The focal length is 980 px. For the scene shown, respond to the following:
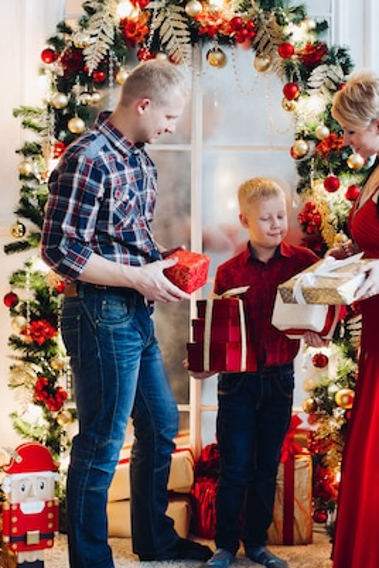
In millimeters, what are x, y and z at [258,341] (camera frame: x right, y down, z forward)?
(234, 195, 3345)

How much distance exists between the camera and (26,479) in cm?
321

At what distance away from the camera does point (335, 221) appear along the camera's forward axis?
3579mm

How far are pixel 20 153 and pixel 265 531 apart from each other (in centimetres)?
168

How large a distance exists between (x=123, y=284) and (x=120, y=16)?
118 centimetres

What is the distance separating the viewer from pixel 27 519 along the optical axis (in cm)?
319

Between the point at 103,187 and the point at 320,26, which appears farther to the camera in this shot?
the point at 320,26

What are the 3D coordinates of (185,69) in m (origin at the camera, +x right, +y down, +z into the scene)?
(-0.01, -0.84, 3.82)

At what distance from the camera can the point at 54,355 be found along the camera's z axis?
3.74 m

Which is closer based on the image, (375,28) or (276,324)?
(276,324)

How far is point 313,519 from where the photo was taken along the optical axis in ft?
12.4

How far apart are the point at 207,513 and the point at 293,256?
106cm

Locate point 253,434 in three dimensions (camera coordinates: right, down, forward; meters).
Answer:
(0.22, 0.52, 3.42)

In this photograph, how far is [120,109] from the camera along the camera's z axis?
10.2 ft

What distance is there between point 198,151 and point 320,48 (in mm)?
640

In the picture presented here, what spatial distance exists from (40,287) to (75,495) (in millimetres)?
867

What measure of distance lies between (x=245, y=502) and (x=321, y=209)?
1.10 metres

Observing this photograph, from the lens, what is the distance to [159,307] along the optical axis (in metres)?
3.98

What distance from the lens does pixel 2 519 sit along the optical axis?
3.35 meters

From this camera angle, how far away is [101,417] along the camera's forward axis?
313 centimetres

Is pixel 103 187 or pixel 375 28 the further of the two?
pixel 375 28
